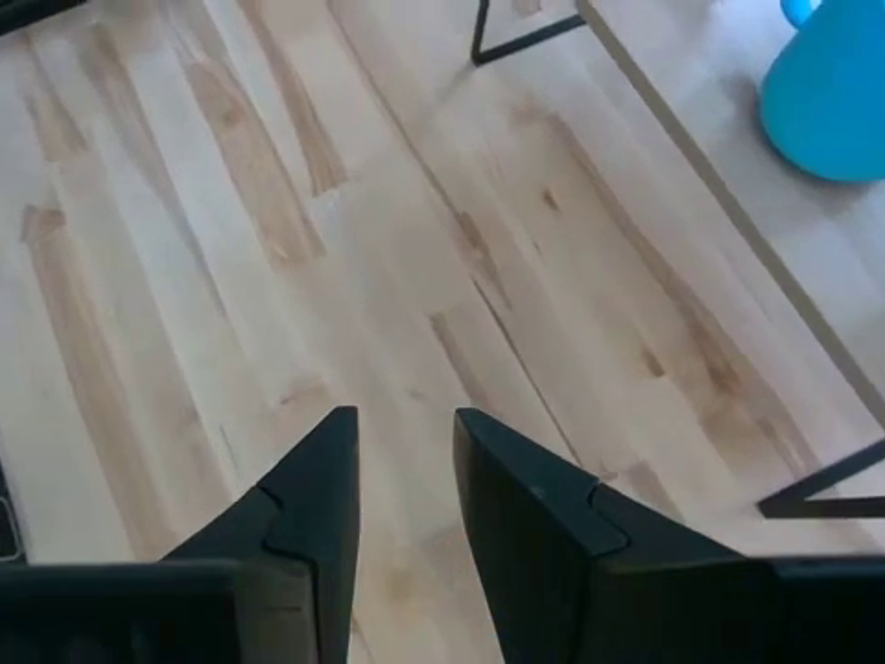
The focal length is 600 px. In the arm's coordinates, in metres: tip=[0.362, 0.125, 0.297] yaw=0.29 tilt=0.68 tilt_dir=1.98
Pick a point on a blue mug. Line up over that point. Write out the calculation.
Blue mug: pixel (860, 82)
Where the gripper would land: (421, 500)
Gap right in the image ≈ 0.182 m
Gap up in the image ≈ 0.156 m
Image right, in the arm's axes = (cos(yaw), sin(yaw)) = (cos(0.29), sin(0.29)) = (0.958, 0.286)
Image up, in the arm's axes = (-sin(yaw), cos(yaw)) = (-0.286, 0.958)
Move = gap right × image right + gap up × image up = 0.182 × (0.958, 0.286) + 0.156 × (-0.286, 0.958) = (0.130, 0.201) m
Target = tip + move = (0.362, 0.125) + (0.130, 0.201) = (0.492, 0.326) m
Distance to move = √(0.130² + 0.201²) = 0.239 m
Lined up to begin with (within 0.02 m)? 0.239 ≥ 0.02, so no
